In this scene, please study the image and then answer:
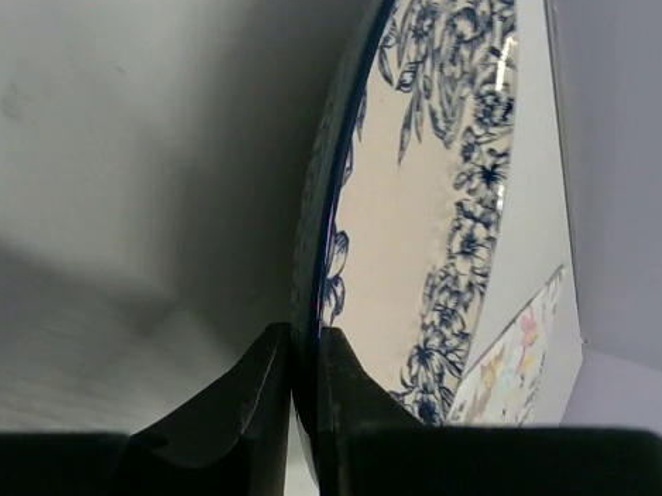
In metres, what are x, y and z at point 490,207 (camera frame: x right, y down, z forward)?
(0.083, -0.021, 0.290)

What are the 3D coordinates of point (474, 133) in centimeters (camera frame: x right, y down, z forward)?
(6.8, -5.4, 26.3)

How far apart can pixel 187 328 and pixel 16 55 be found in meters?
0.08

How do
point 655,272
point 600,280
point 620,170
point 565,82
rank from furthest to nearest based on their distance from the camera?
point 600,280 > point 655,272 > point 620,170 > point 565,82

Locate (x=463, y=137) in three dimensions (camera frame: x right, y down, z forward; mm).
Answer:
(61, -50, 256)

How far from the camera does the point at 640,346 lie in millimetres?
900

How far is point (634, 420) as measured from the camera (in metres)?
0.94

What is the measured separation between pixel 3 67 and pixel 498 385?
456 millimetres

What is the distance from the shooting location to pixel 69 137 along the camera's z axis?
0.380 ft

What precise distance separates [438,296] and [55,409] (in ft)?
0.60

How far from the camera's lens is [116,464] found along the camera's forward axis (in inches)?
1.51

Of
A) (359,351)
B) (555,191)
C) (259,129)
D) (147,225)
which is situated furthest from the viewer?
(555,191)

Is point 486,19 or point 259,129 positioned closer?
point 259,129

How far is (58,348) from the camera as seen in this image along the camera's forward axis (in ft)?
0.41

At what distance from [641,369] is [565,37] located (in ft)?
2.56

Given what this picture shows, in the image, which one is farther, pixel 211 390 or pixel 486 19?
pixel 486 19

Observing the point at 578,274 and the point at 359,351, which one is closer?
the point at 359,351

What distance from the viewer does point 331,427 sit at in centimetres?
7.9

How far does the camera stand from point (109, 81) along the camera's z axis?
0.12 meters

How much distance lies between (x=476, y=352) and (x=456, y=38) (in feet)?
0.82

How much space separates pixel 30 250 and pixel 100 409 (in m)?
0.05

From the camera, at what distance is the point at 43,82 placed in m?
0.11

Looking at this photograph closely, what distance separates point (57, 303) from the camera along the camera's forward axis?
0.12m
